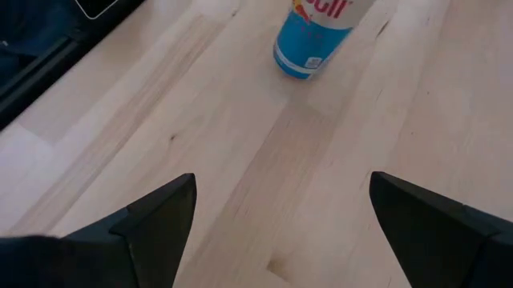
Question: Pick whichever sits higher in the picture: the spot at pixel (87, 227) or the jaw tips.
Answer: the jaw tips

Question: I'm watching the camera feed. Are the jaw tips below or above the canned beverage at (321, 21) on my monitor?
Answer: below

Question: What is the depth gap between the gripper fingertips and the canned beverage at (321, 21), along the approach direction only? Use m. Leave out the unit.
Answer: 0.086

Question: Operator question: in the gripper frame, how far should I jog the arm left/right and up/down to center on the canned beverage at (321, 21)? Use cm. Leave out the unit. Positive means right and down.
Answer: 3.1, -7.0

